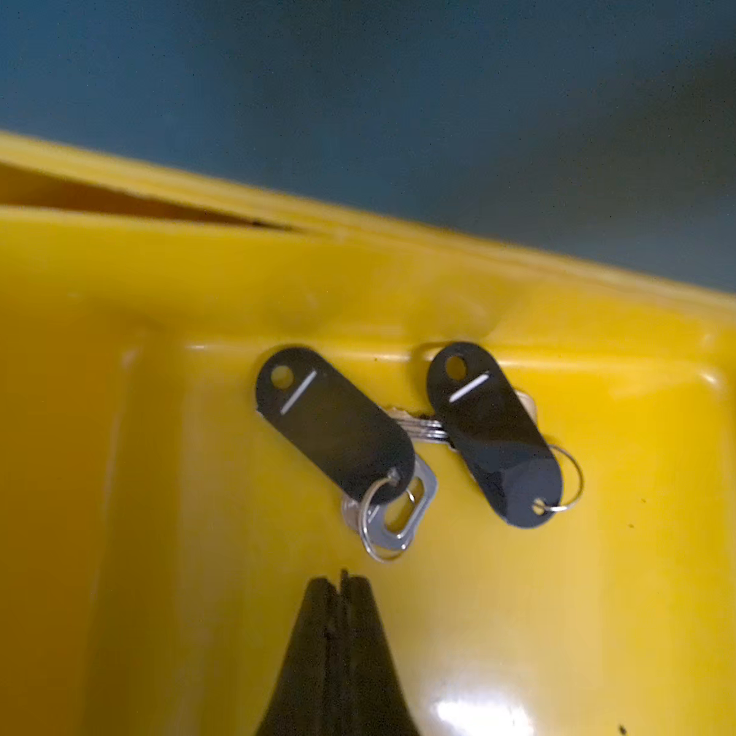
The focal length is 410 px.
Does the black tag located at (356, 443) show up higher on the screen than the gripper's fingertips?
Yes.

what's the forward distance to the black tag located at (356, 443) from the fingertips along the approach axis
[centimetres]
The along-axis distance from the fingertips to the black tag located at (356, 443) works out to 3 cm.

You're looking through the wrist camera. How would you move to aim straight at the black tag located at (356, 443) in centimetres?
Relative to where the gripper currently aims, the black tag located at (356, 443) lies 0 cm right and 2 cm up.

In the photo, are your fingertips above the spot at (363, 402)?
No.

